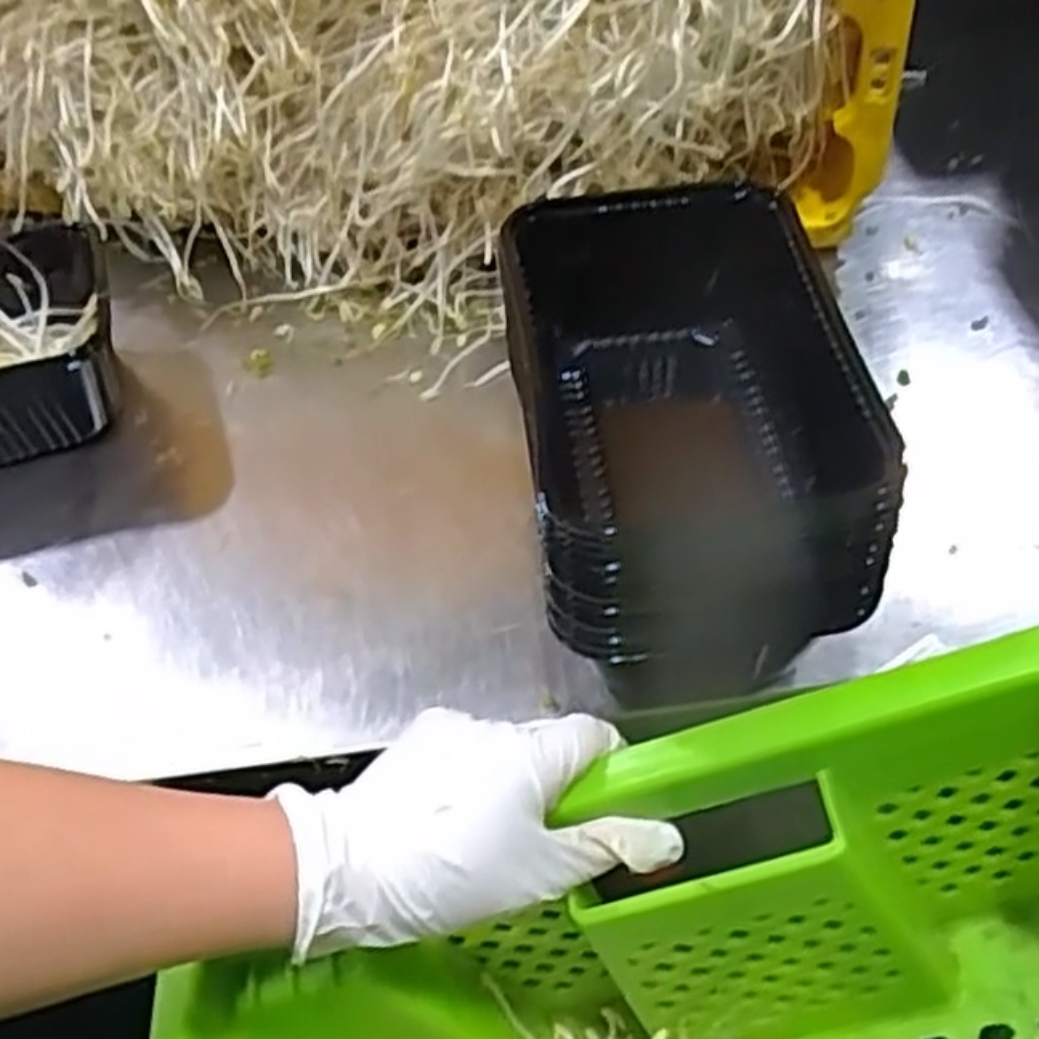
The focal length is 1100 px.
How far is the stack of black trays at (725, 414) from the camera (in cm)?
43.7
